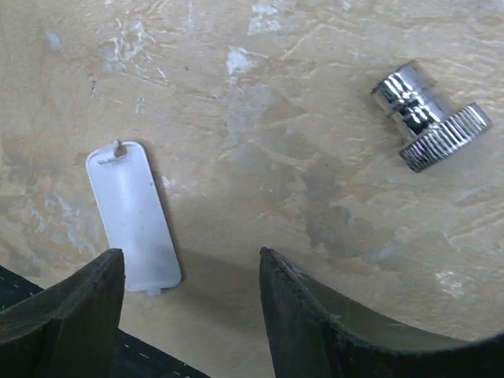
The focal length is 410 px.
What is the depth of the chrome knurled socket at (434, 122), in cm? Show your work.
Actual size ≈ 2.8 cm
Opposite edges: (398, 68), (455, 152)
Size in pixels = √((455 − 398)² + (152 − 68)²) = 102 px
Distance = focal length × actual size ÷ size in pixels = 410 × 2.8 ÷ 102 = 11.3 cm
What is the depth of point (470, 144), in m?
0.124
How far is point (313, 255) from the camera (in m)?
0.147
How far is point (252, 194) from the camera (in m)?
0.150
